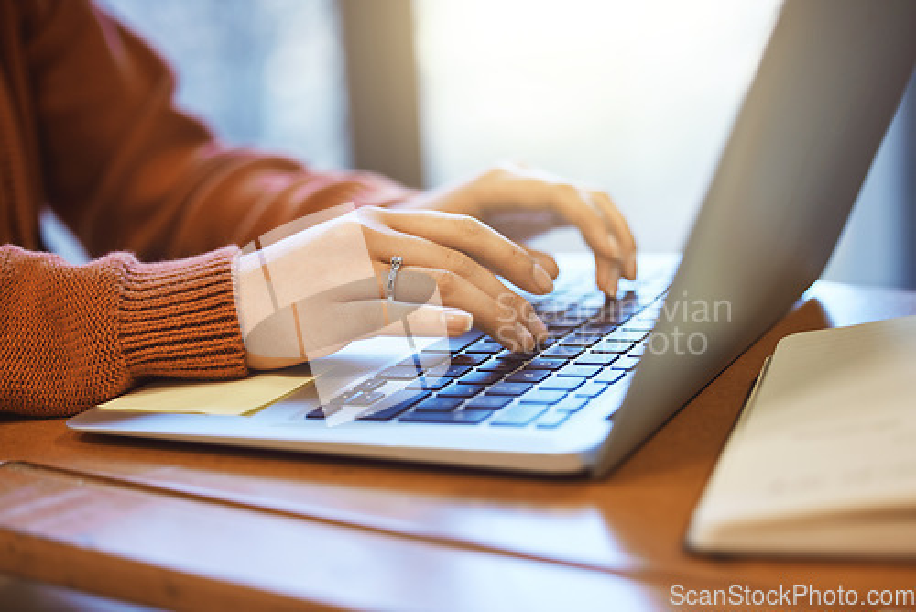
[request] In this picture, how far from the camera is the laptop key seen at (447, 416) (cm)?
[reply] 48.8 cm
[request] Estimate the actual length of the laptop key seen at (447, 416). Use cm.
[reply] 3.7 cm
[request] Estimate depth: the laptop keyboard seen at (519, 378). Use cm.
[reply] 53.2 cm
